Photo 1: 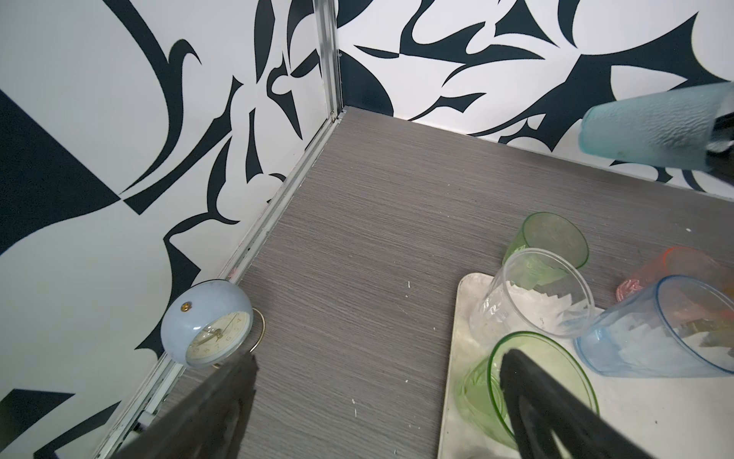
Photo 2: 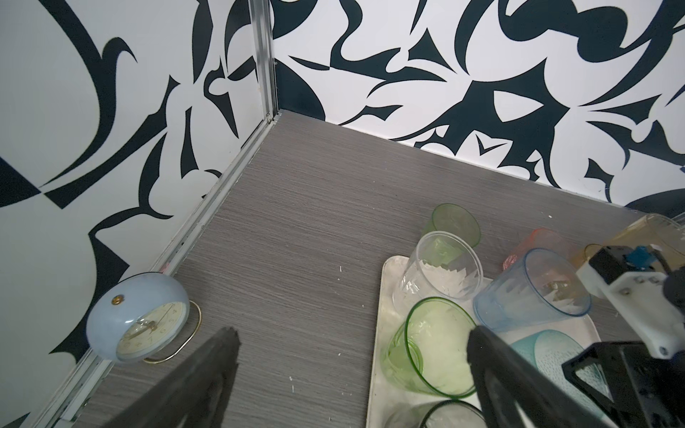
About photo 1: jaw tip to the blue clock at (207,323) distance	250 mm
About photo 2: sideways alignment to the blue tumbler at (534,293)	219 mm right
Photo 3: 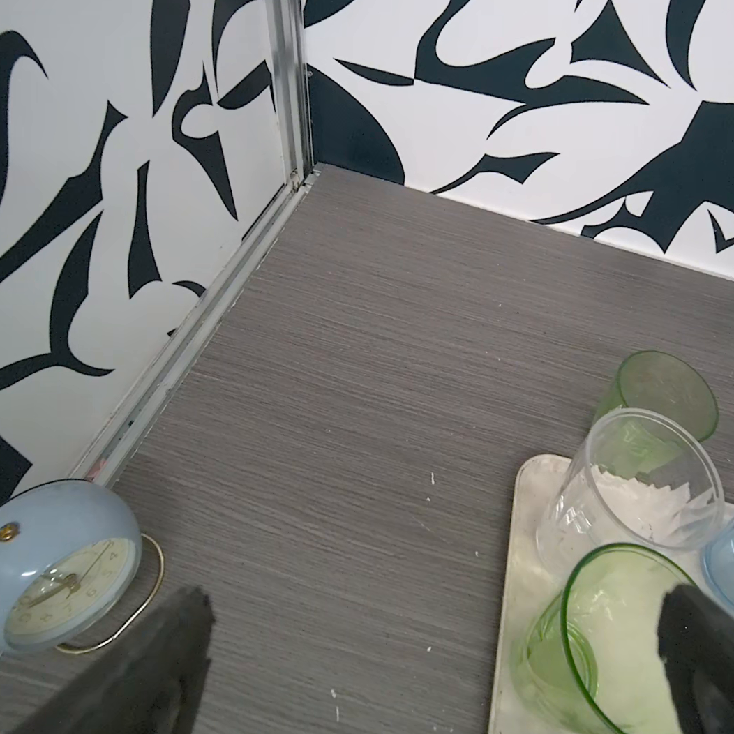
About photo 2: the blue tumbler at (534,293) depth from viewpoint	282 mm
